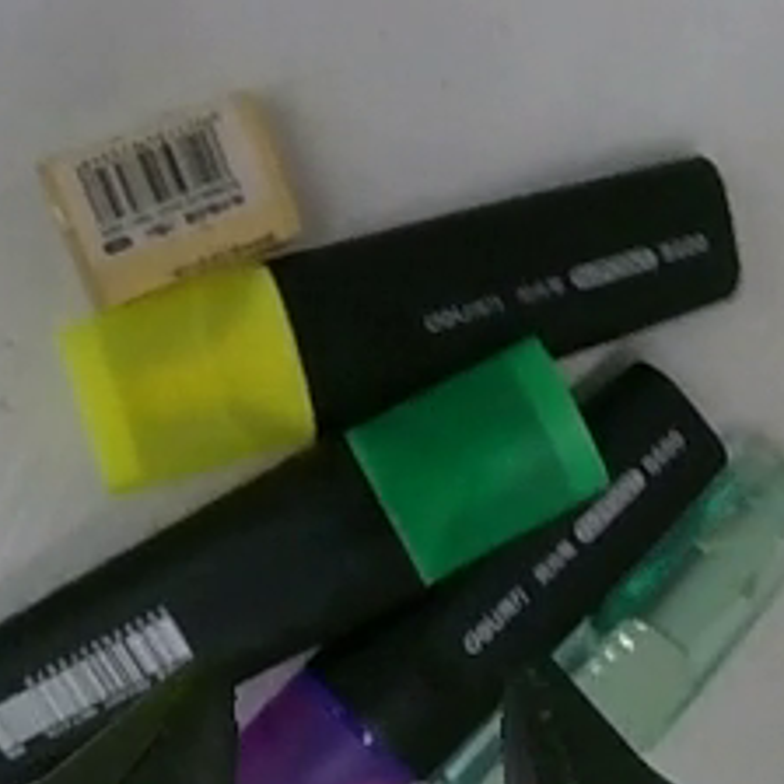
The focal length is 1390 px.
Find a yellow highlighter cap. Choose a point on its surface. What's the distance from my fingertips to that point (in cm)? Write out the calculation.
Where the fingertips would meet: pixel (368, 690), depth ≈ 14.9 cm
Yellow highlighter cap: pixel (187, 379), depth ≈ 19.6 cm
Ahead = object depth − fingertip depth = 19.6 − 14.9 = 4.7 cm
Right of the fingertips ≈ -2.7 cm
Down from the fingertips ≈ -3.8 cm
Total distance = √(ahead² + right² + down²) = √(4.7² + (-2.7)² + (-3.8)²) = 6.6 cm
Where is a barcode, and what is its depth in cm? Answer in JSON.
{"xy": [148, 649], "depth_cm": 20.1}
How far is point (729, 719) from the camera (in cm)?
24.5
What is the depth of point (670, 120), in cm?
22.0
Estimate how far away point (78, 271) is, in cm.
20.3
